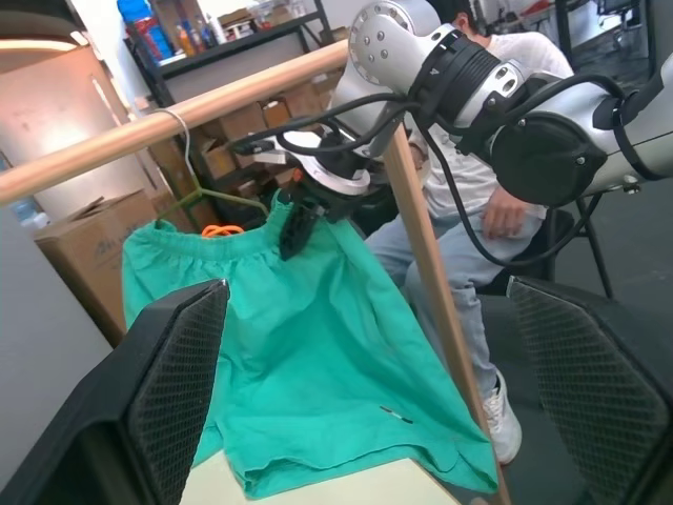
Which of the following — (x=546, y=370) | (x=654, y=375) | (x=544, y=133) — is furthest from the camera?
(x=544, y=133)

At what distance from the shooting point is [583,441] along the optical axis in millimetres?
77

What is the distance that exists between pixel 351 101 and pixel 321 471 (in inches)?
12.59

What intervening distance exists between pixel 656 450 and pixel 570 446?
0.022m

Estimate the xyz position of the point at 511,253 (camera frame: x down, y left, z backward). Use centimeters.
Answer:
(-0.4, -39.9, -94.0)

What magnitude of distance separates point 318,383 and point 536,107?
334mm

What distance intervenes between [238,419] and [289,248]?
191mm

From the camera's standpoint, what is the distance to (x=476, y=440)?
1.293 ft

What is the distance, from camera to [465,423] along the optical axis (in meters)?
0.395

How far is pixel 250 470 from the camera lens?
379mm

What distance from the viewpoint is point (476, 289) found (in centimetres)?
96.3

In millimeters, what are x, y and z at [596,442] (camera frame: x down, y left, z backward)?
(33, -46, -73)

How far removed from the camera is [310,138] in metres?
0.363

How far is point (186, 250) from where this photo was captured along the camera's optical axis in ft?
1.439

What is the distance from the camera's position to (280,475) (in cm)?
37.9

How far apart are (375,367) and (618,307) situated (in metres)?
0.370

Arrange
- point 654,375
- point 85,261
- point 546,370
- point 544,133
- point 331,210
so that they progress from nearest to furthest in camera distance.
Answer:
point 654,375, point 546,370, point 544,133, point 331,210, point 85,261

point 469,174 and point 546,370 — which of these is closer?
point 546,370

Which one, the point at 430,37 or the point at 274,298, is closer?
the point at 430,37

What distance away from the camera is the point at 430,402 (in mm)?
405

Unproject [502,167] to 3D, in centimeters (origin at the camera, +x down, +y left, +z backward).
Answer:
(-6.5, -12.4, -31.0)

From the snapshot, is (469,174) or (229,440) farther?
(469,174)

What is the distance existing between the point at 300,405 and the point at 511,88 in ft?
1.159
